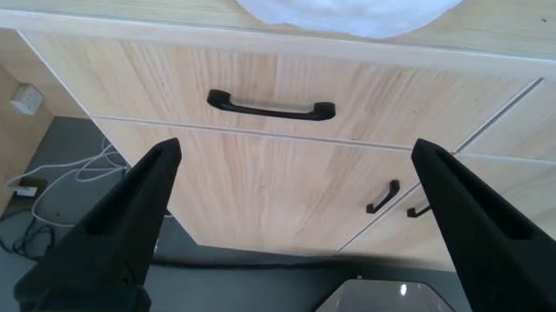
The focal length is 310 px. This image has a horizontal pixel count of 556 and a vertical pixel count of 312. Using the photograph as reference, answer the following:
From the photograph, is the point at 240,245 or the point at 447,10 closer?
the point at 447,10

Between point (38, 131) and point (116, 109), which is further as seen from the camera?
point (38, 131)

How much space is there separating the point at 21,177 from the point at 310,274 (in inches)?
37.46

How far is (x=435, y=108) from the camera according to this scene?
0.282m

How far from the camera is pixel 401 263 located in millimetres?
883

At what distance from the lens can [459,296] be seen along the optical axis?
917mm

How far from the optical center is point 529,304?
71mm

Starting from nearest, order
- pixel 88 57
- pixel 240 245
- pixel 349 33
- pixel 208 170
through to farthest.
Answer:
1. pixel 349 33
2. pixel 88 57
3. pixel 208 170
4. pixel 240 245

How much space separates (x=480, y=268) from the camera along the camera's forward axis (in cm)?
8.8

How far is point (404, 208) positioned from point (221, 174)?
297 mm

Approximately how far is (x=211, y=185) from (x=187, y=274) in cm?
53.0

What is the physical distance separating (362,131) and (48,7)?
0.287m

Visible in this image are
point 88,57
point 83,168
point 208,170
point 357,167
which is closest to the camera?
point 88,57

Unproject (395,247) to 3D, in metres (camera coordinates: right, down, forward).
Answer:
(0.277, 0.217, 0.739)

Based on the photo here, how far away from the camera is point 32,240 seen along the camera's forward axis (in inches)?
35.64

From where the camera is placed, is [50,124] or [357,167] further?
[50,124]

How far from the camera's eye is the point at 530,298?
0.071m

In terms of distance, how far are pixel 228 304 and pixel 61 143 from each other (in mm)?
763

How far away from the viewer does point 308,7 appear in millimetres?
202

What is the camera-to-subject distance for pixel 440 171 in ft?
0.364

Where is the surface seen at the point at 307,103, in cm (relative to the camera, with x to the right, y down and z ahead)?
(2.7, -5.0, 29.4)

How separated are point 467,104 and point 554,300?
0.245m

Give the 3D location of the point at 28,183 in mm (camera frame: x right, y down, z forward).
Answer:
(-787, 86, 975)
